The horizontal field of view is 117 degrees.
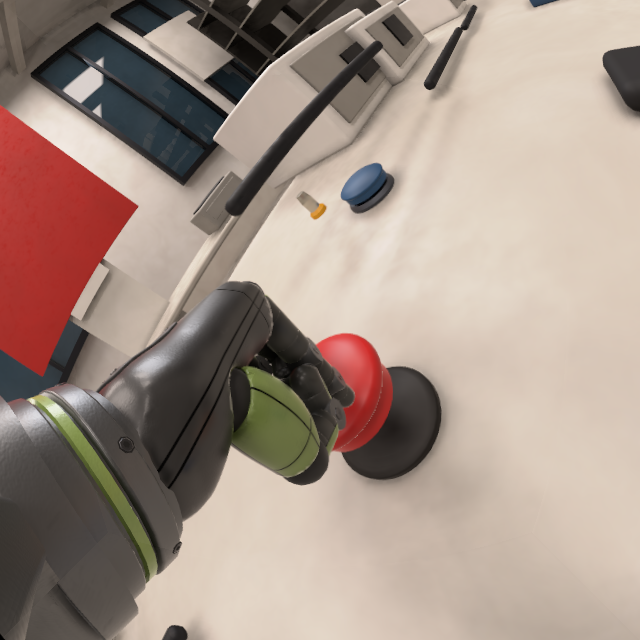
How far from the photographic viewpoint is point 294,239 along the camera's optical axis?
2.496 feet

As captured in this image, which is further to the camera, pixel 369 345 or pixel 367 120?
pixel 367 120

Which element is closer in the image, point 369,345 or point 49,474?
point 49,474

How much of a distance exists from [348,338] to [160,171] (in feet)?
15.087

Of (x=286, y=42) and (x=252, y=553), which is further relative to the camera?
(x=286, y=42)

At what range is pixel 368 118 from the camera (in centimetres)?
90.6

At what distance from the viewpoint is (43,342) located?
1.369 m

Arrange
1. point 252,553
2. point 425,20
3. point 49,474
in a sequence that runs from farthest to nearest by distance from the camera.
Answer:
1. point 425,20
2. point 252,553
3. point 49,474

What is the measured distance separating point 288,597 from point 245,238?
14.965ft

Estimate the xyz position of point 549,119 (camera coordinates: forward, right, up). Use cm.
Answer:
(32.0, 35.2, 30.8)

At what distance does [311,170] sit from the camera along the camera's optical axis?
1.031m

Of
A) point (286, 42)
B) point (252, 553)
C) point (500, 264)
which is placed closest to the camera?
point (500, 264)

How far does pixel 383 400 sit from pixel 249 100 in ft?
3.361

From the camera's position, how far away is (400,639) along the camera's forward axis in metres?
0.155

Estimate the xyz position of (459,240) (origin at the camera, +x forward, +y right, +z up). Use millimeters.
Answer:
(356, 174, 99)

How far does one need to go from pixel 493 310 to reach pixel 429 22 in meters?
2.134

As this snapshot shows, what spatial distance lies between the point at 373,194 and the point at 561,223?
36.5 cm

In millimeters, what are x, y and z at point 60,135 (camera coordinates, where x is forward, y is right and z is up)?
(2703, -3536, 2514)

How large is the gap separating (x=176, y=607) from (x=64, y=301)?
1801 mm

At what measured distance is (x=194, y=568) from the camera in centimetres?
37.3

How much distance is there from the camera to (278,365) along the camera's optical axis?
17.4 centimetres

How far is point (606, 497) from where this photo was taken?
124mm

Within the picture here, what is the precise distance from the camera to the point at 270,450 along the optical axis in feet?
0.325
